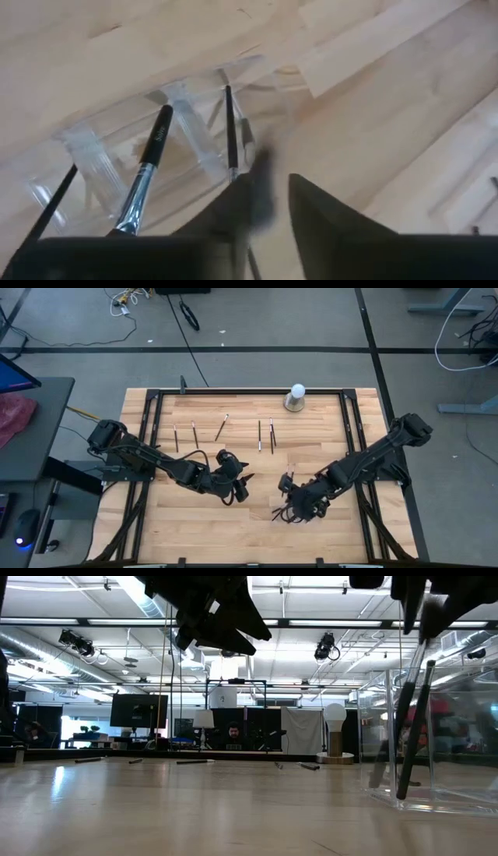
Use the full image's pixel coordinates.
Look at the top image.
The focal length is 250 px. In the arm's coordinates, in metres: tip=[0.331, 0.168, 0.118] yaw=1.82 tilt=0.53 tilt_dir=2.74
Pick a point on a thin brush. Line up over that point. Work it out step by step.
Thin brush: pixel (230, 133)
Going straight down, the gripper lands at: (210, 169)
Gap right in the image ≈ 0.019 m
Gap up in the image ≈ 0.033 m
Image right, in the arm's axes = (cos(yaw), sin(yaw)) = (cos(1.82), sin(1.82)) = (-0.247, 0.969)
Image up, in the arm's axes = (-sin(yaw), cos(yaw)) = (-0.969, -0.247)
Move = gap right × image right + gap up × image up = 0.019 × (-0.247, 0.969) + 0.033 × (-0.969, -0.247) = (-0.037, 0.010) m
Goal = tip + move = (0.331, 0.168) + (-0.037, 0.010) = (0.294, 0.178) m
Length of the move = √((-0.037)² + 0.010²) = 0.038 m
Lined up to begin with (within 0.02 m)? 0.038 ≥ 0.02, so no
